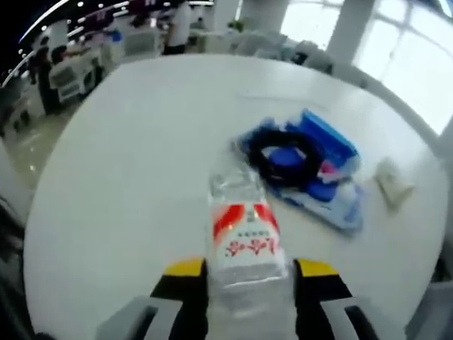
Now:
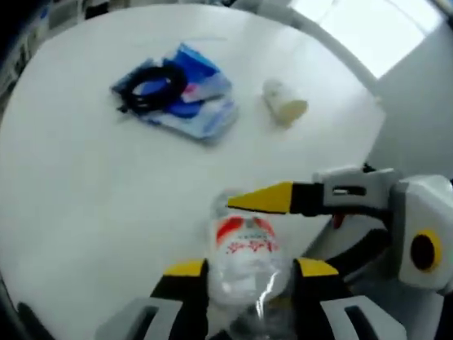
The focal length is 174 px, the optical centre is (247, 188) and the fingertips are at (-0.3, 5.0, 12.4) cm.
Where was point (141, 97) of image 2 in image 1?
[273, 166]
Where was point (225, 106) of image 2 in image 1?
[356, 191]
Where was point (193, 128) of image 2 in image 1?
[334, 215]
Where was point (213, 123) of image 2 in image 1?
[353, 212]
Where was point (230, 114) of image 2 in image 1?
[363, 202]
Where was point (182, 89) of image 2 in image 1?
[317, 166]
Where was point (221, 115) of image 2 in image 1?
[358, 203]
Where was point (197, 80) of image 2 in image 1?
[331, 158]
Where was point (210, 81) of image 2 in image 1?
[347, 164]
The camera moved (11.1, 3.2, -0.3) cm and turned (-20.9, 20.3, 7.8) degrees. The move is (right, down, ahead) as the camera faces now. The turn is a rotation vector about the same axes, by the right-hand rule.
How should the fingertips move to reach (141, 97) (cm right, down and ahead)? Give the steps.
Match in image 1: (273, 166)
Lens distortion: too large to triangulate
Estimated depth ≈ 19.5 cm
Right of the camera ≈ -15.8 cm
Down from the camera ≈ -13.4 cm
From the fingertips = (right, down, depth) − fingertips = (-15.8, -13.4, 19.5) − (-0.3, 5.0, 12.4) = (-15.5, -18.4, 7.1) cm
Between the fingers? no
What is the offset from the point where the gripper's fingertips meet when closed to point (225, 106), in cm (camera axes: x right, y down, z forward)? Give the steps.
Match in image 1: (356, 191)
Lens distortion: too large to triangulate
Estimated depth ≈ 26.0 cm
Right of the camera ≈ -3.7 cm
Down from the camera ≈ -13.4 cm
From the fingertips = (right, down, depth) − fingertips = (-3.7, -13.4, 26.0) − (-0.3, 5.0, 12.4) = (-3.4, -18.4, 13.6) cm
Between the fingers? no
